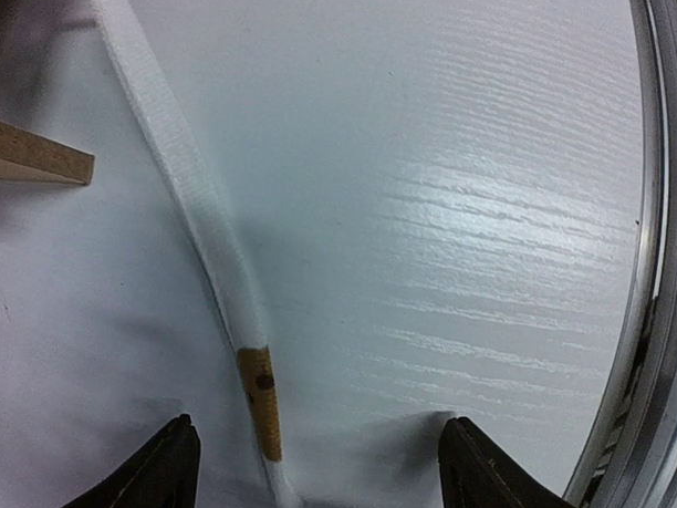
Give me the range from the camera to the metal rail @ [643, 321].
9.6 centimetres
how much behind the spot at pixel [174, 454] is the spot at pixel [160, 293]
2.9 centimetres
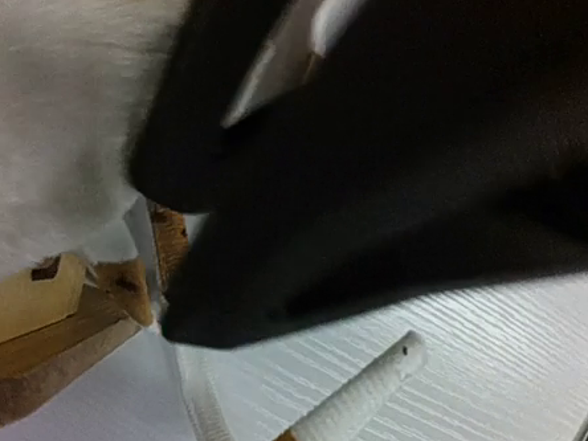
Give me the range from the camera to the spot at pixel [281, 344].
15.9 centimetres
